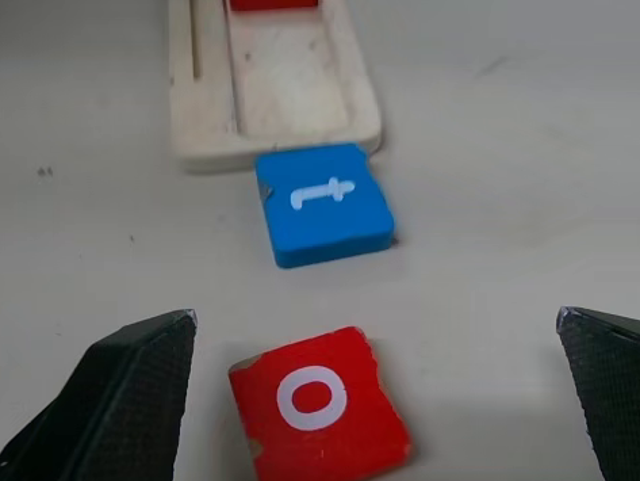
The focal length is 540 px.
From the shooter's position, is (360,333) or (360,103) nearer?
(360,333)

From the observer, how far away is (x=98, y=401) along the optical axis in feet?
0.21

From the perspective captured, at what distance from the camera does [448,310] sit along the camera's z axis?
119 millimetres

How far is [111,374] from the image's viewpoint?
6.9 cm

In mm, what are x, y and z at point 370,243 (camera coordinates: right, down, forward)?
(12, 1, 126)

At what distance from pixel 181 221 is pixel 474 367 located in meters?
0.08

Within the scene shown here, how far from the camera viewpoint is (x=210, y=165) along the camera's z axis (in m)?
0.14

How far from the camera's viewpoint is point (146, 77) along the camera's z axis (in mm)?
164

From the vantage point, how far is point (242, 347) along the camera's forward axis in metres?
0.11

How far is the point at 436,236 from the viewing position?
5.17 inches

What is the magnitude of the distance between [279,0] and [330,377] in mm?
132

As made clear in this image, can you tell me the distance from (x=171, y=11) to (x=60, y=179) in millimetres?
73

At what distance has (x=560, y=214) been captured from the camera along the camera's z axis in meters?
0.14

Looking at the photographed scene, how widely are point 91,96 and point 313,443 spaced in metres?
0.12

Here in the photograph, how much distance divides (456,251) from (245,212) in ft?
0.17

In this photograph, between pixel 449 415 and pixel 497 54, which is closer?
pixel 449 415

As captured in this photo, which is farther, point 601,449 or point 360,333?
point 360,333

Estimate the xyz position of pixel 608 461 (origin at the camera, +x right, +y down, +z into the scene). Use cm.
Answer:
(4.6, 3.5, 8.2)

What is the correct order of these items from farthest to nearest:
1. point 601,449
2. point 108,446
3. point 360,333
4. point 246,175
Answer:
point 246,175 > point 360,333 > point 601,449 > point 108,446

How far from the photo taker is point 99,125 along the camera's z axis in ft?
0.50

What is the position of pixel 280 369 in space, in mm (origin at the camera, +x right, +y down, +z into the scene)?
(-8, 26, 106)

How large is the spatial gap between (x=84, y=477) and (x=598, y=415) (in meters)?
0.08

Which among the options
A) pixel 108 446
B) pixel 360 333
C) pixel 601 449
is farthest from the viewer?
pixel 360 333
